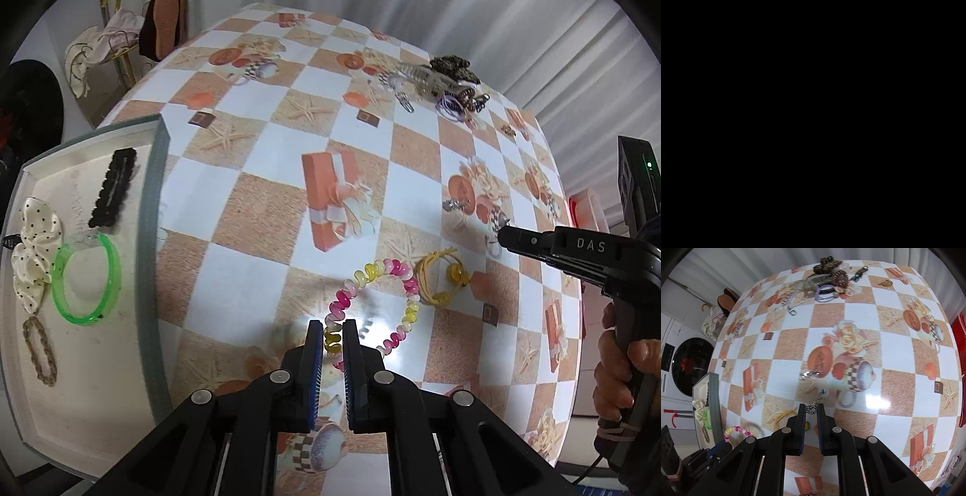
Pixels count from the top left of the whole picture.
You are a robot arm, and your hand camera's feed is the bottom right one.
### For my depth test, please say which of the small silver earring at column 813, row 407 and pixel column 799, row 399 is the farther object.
Pixel column 799, row 399

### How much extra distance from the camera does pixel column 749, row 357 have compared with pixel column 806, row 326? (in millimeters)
About 35 millimeters

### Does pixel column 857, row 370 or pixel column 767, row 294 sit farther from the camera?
Pixel column 767, row 294

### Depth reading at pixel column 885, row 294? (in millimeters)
About 167 millimeters

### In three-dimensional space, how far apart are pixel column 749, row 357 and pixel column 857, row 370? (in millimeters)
About 229 millimeters

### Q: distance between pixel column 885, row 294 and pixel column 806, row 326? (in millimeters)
About 197 millimeters

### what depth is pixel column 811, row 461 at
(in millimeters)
About 156 millimeters

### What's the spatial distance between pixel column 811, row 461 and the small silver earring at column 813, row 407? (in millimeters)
About 105 millimeters

